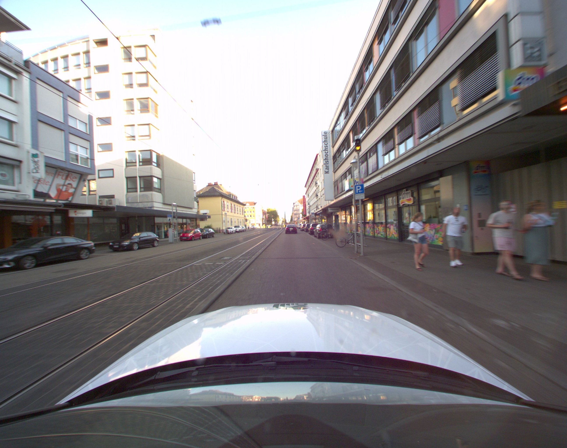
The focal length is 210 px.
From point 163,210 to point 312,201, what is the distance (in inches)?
1614

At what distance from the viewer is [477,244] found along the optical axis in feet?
25.5

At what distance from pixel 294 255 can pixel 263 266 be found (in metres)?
2.75

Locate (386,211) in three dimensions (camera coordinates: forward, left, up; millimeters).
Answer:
(14620, -6833, 783)

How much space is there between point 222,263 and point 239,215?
6194cm

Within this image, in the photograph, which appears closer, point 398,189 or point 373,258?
point 373,258

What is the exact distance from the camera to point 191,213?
36391 millimetres

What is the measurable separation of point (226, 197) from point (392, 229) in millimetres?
46874

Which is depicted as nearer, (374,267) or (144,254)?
(374,267)

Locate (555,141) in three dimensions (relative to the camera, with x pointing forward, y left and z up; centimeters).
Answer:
(640, -807, 241)

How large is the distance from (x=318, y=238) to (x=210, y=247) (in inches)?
400

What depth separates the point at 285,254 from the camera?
10837 mm

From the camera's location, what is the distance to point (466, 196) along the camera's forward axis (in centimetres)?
793

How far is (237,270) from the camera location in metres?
6.81

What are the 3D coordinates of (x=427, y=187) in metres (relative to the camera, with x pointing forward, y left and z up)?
(10.11, -6.70, 1.67)

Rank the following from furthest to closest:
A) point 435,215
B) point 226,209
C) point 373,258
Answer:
point 226,209 → point 435,215 → point 373,258

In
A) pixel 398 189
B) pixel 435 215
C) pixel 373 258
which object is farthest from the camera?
pixel 398 189

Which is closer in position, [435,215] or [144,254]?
[435,215]

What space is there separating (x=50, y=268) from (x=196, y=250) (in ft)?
21.6

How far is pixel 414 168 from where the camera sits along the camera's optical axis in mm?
8719

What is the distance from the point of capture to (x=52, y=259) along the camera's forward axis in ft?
35.6

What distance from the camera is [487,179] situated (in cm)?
779

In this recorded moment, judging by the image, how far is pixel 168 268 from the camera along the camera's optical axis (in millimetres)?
7800
